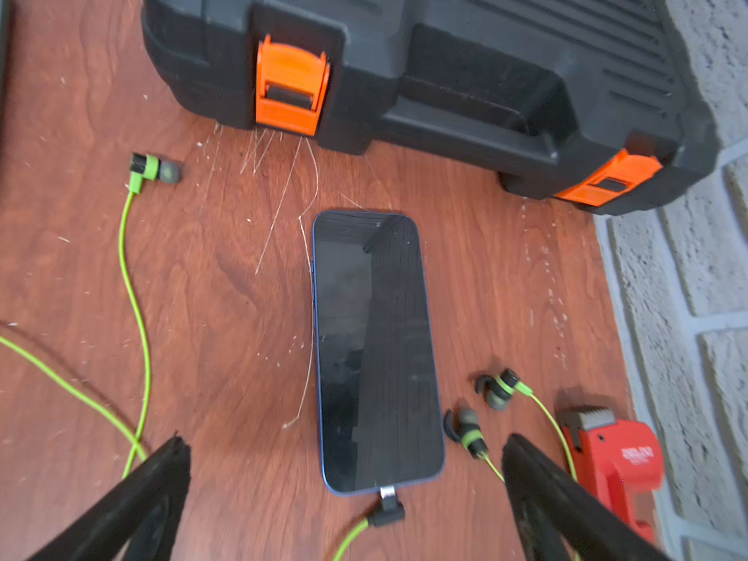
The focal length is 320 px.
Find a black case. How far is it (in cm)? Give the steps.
Position in the image: (447, 87)
Edge pixels: (183, 107), (708, 107)
Size in pixels = 708 - 183 = 525 px
Actual size ~ 33.6 cm
Depth = focal length * actual size / size in pixels = 320 * 33.6 / 525 = 20.5 cm
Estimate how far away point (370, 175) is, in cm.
21.8
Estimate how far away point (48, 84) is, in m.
0.177
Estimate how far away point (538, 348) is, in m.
0.222
